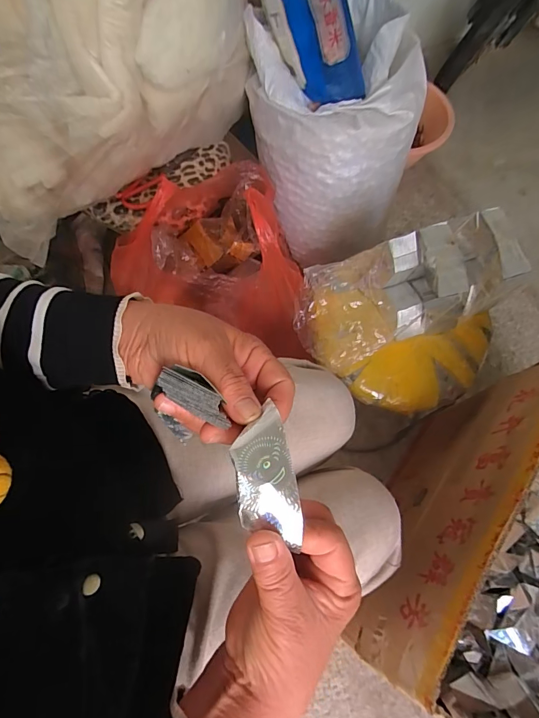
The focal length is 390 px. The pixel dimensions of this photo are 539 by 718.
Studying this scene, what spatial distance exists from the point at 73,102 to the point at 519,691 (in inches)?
34.41

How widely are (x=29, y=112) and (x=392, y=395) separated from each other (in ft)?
2.173

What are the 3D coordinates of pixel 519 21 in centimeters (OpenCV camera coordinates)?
(73.7, -99.7, 127.0)

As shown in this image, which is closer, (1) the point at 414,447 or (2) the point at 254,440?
(2) the point at 254,440

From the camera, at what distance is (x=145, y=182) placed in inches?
29.53

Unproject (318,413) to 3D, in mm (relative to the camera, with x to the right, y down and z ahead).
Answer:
(55, 63, 445)

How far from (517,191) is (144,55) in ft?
3.989

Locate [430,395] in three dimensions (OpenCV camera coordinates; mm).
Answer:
(252, 60, 635)

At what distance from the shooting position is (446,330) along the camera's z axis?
663 mm

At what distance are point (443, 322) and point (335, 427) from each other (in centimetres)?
29.8

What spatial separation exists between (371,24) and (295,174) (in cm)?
29.5

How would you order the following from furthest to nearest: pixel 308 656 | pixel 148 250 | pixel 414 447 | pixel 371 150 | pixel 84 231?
pixel 84 231 → pixel 414 447 → pixel 371 150 → pixel 148 250 → pixel 308 656

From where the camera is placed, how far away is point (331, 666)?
72.0 centimetres

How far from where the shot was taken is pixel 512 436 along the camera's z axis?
523 mm

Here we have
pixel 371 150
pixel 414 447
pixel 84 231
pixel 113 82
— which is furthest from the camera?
pixel 84 231

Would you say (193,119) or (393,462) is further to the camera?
(393,462)

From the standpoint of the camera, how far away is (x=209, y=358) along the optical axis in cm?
24.3

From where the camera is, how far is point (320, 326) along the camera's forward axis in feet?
2.164

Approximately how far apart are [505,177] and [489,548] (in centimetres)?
126.8

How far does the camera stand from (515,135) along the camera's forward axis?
4.383 ft

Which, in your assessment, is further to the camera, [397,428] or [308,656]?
[397,428]

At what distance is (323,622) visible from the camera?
22.3cm

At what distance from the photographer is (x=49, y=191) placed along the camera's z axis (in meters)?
0.626
